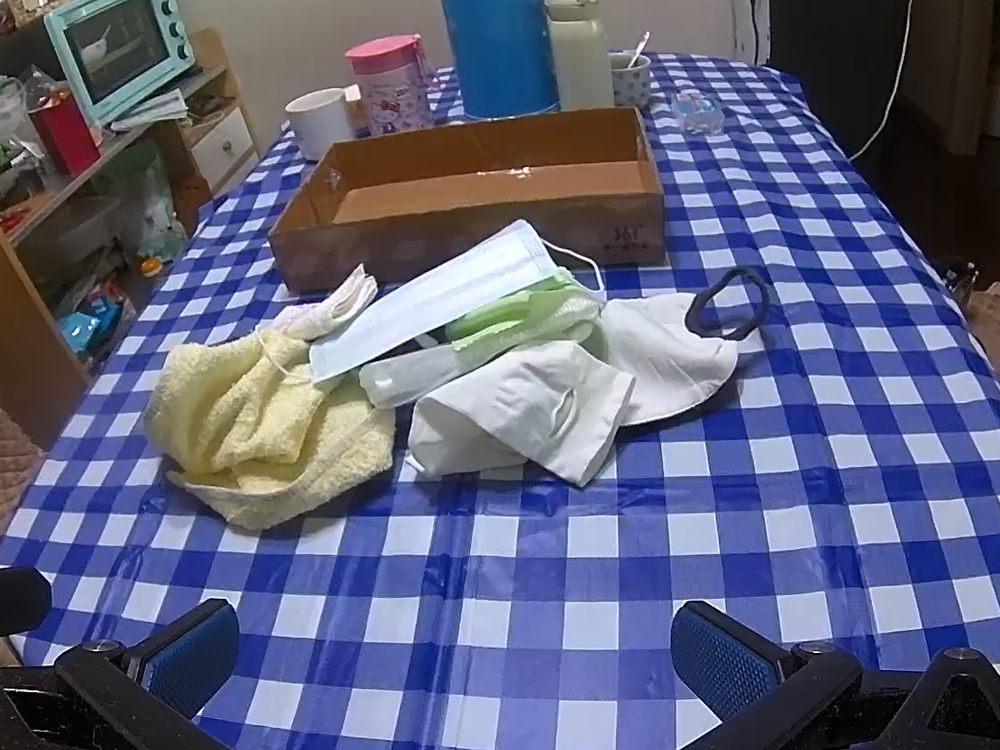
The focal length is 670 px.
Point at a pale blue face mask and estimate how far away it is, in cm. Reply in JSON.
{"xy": [447, 299], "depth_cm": 42.4}
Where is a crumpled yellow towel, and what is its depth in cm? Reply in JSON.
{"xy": [270, 417], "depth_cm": 41.5}
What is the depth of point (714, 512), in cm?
35.0
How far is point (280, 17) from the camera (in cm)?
130.6
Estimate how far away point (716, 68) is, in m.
0.859
